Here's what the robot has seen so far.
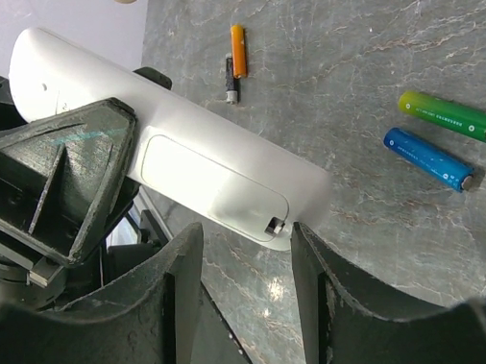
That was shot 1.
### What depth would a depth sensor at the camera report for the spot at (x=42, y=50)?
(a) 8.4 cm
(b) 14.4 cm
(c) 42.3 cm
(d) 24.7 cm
(b)

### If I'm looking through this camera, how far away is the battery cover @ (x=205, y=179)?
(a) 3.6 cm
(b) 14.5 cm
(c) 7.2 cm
(b)

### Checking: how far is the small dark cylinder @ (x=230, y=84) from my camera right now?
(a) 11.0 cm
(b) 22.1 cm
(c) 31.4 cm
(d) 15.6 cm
(c)

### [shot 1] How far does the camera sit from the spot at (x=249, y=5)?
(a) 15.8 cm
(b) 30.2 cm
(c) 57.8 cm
(b)

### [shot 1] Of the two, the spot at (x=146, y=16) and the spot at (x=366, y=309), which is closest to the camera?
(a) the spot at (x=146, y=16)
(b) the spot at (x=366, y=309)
(b)

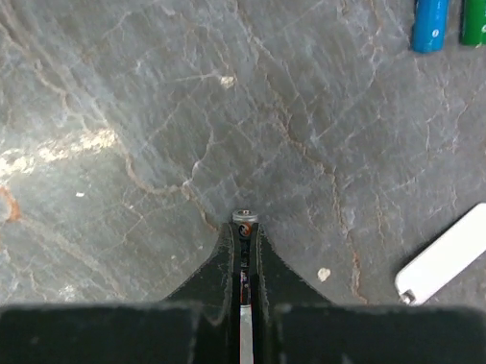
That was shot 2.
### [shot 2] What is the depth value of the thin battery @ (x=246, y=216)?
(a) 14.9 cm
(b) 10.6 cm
(a)

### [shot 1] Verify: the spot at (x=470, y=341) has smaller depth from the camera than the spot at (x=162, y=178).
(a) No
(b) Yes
(b)

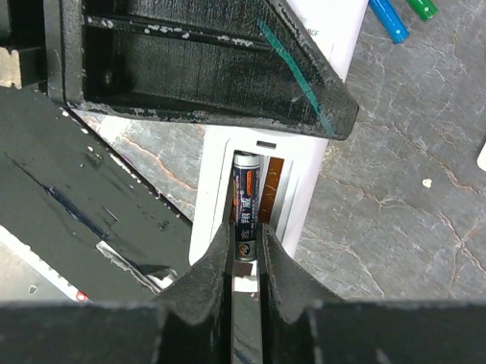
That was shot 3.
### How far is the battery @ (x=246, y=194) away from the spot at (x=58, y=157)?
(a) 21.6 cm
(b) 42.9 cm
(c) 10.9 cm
(a)

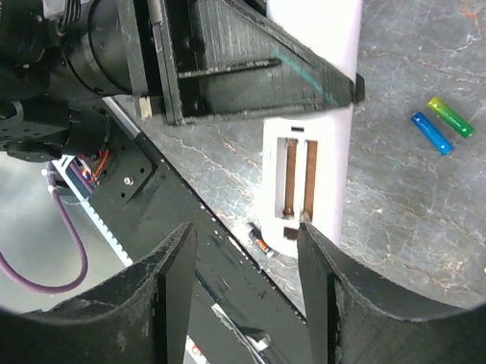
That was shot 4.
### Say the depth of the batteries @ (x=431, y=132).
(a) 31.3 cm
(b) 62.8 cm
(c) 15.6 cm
(a)

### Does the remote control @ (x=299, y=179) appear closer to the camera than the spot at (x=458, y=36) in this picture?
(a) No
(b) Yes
(b)

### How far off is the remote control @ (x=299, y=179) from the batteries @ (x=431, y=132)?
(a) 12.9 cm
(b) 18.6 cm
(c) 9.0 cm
(b)

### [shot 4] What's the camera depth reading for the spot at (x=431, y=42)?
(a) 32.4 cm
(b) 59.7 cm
(a)

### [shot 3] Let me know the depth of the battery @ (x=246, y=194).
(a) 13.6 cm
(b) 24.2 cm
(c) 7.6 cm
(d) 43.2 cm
(a)

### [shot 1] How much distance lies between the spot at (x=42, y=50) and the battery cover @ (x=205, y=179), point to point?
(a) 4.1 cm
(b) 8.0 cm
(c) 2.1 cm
(b)

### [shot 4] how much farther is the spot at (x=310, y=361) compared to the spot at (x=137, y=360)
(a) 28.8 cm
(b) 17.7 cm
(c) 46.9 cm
(a)

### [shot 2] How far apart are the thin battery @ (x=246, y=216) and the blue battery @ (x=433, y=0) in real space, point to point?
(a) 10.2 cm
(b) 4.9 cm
(a)

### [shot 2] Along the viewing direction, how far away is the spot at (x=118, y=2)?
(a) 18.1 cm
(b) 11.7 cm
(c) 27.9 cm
(b)

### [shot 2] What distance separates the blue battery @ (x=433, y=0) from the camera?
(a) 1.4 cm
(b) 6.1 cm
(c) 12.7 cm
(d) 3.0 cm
(c)

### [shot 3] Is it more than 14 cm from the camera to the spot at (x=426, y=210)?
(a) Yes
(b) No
(a)

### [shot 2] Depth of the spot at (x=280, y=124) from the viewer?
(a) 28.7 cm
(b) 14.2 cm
(b)

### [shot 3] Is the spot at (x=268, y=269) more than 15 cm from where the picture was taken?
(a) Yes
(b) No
(b)

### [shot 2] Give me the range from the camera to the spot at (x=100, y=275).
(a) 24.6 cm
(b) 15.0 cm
(b)

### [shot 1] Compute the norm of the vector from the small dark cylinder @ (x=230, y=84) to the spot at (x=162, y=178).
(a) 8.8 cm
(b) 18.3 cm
(b)

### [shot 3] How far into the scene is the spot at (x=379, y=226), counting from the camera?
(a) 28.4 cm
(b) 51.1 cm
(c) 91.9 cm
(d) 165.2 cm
(a)

